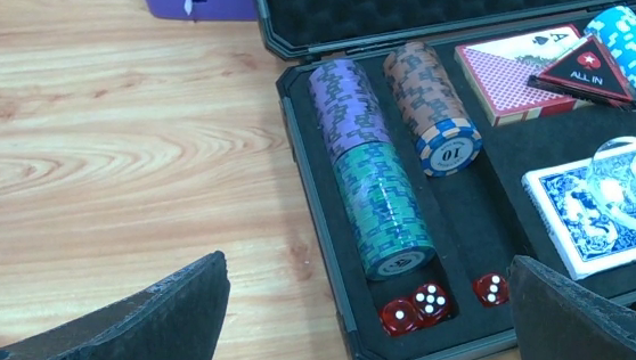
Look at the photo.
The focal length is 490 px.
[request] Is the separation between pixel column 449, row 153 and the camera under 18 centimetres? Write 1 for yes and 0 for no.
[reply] 0
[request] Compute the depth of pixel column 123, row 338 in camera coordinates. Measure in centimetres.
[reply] 8.8 centimetres.
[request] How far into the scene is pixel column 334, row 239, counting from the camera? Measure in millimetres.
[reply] 265 millimetres.
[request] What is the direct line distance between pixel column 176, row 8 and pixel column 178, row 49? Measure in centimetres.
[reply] 3.8 centimetres.
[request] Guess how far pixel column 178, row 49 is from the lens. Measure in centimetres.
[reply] 42.4 centimetres.
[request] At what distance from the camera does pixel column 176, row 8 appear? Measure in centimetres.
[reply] 43.4 centimetres.
